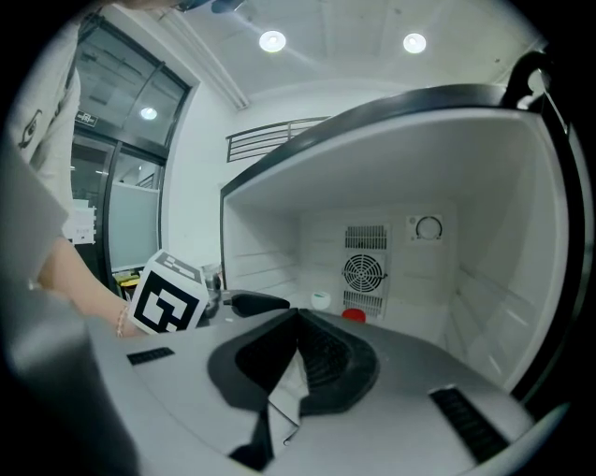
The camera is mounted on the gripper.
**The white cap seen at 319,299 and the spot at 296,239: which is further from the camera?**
spot at 296,239

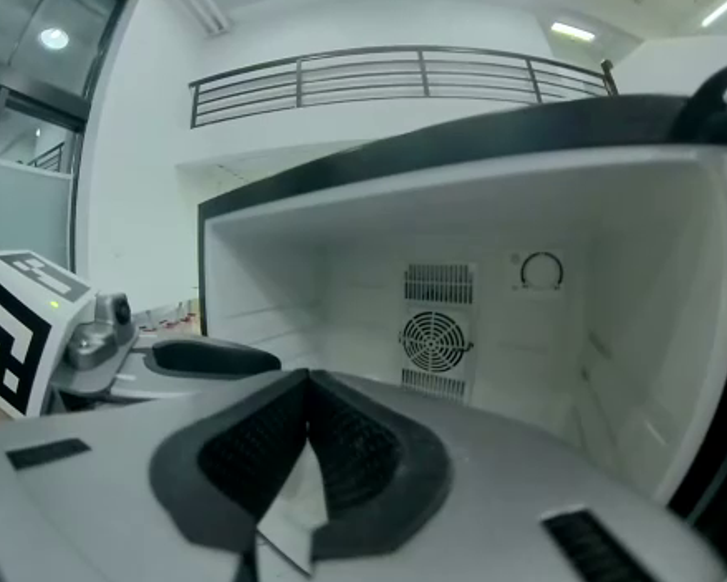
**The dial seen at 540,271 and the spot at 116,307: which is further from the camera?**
dial seen at 540,271

